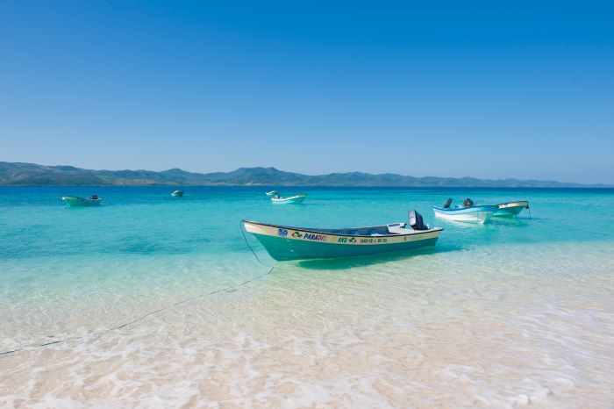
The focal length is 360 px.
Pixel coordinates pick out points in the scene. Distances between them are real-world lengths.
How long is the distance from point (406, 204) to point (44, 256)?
47857 millimetres

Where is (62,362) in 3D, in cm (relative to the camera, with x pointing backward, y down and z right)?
(-588, 261, -405)

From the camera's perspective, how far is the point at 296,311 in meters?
8.33

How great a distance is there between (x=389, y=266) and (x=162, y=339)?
8402 mm

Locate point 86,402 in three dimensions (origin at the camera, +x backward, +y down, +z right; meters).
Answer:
(-4.75, 2.65, -2.95)

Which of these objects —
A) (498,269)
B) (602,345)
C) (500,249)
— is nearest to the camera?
(602,345)

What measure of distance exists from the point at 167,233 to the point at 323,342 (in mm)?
17902

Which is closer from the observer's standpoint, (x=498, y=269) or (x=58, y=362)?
(x=58, y=362)

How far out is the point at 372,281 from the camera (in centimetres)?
1093

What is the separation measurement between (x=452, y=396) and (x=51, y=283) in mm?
11147

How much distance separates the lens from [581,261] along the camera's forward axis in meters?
13.6

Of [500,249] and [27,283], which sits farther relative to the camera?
[500,249]

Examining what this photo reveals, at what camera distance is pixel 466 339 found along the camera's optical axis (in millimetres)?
6648

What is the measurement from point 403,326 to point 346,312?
1.42m

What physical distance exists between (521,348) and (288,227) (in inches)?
300

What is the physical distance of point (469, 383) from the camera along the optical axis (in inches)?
200

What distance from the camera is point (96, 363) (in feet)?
19.1

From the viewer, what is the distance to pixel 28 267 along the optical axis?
12633 mm

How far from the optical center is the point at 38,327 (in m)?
7.33

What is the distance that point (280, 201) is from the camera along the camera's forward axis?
5141cm

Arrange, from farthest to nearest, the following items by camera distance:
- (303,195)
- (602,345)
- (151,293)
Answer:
(303,195) → (151,293) → (602,345)

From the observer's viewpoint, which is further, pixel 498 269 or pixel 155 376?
pixel 498 269

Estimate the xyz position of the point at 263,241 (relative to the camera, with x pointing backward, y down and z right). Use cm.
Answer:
(-1227, 129, -150)
